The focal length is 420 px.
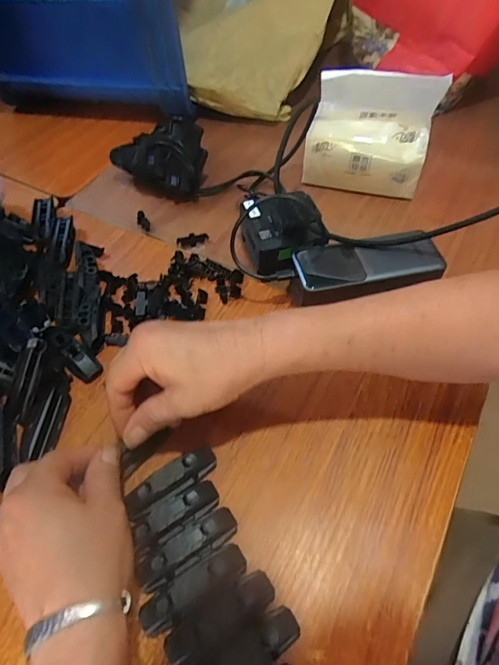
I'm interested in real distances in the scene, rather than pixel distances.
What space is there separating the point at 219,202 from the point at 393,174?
0.20 m

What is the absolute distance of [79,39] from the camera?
54.8cm

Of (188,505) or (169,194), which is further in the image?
(169,194)

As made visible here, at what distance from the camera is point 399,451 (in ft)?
1.07

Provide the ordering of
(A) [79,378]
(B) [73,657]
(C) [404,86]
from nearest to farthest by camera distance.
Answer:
(B) [73,657] → (A) [79,378] → (C) [404,86]

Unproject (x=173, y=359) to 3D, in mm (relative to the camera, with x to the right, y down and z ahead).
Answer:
(-48, 17, 272)

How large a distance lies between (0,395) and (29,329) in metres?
0.06

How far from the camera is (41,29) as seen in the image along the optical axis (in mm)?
549

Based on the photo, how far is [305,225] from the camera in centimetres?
39.5

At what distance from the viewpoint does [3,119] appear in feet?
2.22

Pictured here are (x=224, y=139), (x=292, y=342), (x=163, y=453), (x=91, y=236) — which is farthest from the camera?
(x=224, y=139)

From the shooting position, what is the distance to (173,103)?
1.966 feet

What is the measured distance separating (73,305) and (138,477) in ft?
0.59

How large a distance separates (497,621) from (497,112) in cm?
62.9

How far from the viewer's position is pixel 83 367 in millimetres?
369

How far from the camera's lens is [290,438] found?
337 mm

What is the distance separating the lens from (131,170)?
52.7cm

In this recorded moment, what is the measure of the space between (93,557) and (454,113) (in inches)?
26.79

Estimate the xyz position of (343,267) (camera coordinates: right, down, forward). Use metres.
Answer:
(0.082, -0.056, 0.369)

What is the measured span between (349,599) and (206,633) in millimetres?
93

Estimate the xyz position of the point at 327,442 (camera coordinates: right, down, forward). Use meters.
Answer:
(0.061, 0.087, 0.335)

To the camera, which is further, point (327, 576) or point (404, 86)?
point (404, 86)
